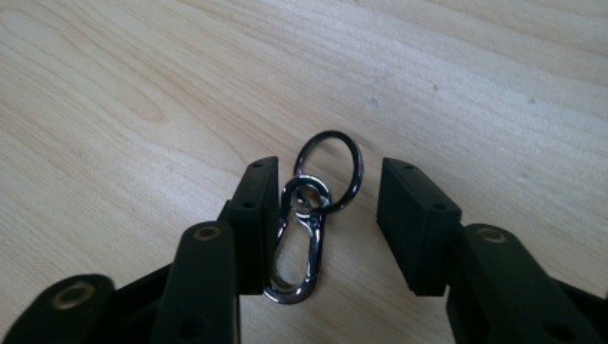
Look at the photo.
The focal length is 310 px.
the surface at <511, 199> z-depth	108 mm
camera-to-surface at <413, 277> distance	77 mm
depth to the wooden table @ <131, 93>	133 mm
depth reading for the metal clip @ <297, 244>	119 mm
